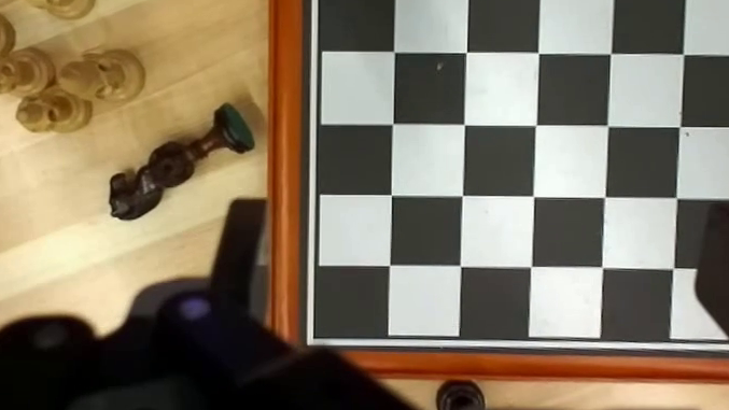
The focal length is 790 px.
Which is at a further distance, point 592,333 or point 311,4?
point 592,333

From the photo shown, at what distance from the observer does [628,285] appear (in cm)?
45.1

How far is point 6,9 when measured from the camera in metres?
0.44

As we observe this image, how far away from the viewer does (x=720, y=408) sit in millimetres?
482

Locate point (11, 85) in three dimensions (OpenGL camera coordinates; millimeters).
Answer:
(-184, 62, -402)

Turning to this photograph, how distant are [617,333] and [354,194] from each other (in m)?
0.17

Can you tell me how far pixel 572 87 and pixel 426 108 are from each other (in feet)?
0.26

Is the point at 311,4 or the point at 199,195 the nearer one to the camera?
the point at 311,4

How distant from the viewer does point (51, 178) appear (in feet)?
1.49

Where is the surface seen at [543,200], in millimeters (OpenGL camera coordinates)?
(99, 3, -442)

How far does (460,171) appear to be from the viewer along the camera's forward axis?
1.440ft

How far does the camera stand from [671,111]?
1.430ft

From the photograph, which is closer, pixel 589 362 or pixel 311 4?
pixel 311 4

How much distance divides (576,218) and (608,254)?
0.03 metres

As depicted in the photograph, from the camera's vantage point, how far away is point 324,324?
0.45 meters

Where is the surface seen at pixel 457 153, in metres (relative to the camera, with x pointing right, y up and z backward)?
(0.051, 0.029, -0.437)

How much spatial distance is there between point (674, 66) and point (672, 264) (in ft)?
0.36

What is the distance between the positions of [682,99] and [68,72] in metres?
0.32

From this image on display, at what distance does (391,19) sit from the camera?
0.42 m

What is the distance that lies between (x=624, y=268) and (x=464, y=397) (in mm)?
117

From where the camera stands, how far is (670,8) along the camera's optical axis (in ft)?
1.40
